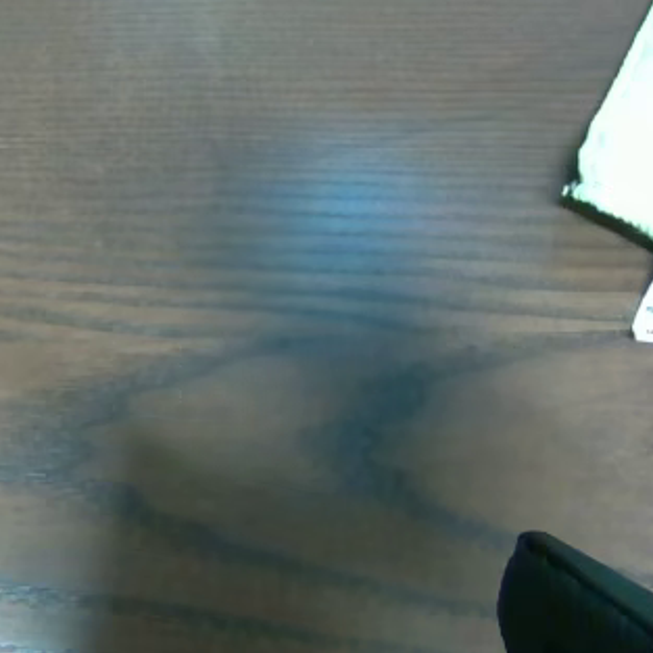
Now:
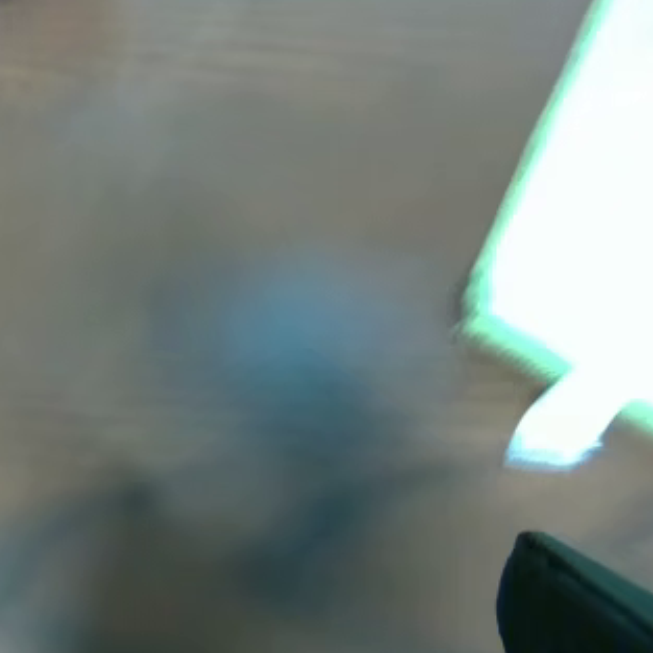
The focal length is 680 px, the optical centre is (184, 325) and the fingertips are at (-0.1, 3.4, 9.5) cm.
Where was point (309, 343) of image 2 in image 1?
[391, 208]
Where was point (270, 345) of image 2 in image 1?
[345, 211]
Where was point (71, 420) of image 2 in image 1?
[122, 295]
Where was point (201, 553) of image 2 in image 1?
[263, 430]
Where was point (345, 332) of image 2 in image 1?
[433, 196]
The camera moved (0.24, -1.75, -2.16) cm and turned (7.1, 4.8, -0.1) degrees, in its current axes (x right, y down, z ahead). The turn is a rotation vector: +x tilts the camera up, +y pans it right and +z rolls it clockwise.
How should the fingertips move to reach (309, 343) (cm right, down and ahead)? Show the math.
In image 1: (391, 208)
Lens distortion: small
Without the rotation = (391, 208) rotated by (-7.1, -4.8, 0.1) degrees = (328, 295)
Parallax in y = 295 − 343 = -48 px
Pixels from centre = 295 − 325 = -30 px
Depth = (focal length × move down − pixels from centre × move ahead) ÷ parallax = (680 × (-1.75) − (-30) × (-2.16)) ÷ (-48) = (-1190 − 64.8) ÷ (-48) = -1254.8 ÷ (-48) = 26.1 cm
Right of the camera = (x − centre x) × depth ÷ focal length = (309 − 184) × 26.1 ÷ 680 = 4.8 cm
Down from the camera = (y − centre y) × depth ÷ focal length = (343 − 325) × 26.1 ÷ 680 = 0.7 cm
Offset = (right, down, depth) − fingertips = (4.8, 0.7, 26.1) − (-0.1, 3.4, 9.5) = (4.9, -2.7, 16.6) cm
Is that point where the fingertips would close? no
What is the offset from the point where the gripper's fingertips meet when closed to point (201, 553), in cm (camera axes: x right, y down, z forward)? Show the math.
In image 1: (263, 430)
Lens distortion: small
Without the rotation = (263, 430) rotated by (-7.1, -4.8, 0.1) degrees = (207, 518)
Parallax in y = 518 − 553 = -35 px
Pixels from centre = 518 − 325 = 193 px
Depth = (focal length × move down − pixels from centre × move ahead) ÷ parallax = (680 × (-1.75) − 193 × (-2.16)) ÷ (-35) = (-1190 − (-416.88)) ÷ (-35) = -773.12 ÷ (-35) = 22.1 cm
Right of the camera = (x − centre x) × depth ÷ focal length = (201 − 184) × 22.1 ÷ 680 = 0.6 cm
Down from the camera = (y − centre y) × depth ÷ focal length = (553 − 325) × 22.1 ÷ 680 = 7.4 cm
Offset = (right, down, depth) − fingertips = (0.6, 7.4, 22.1) − (-0.1, 3.4, 9.5) = (0.7, 4.0, 12.6) cm
Is that point where the fingertips would close? no
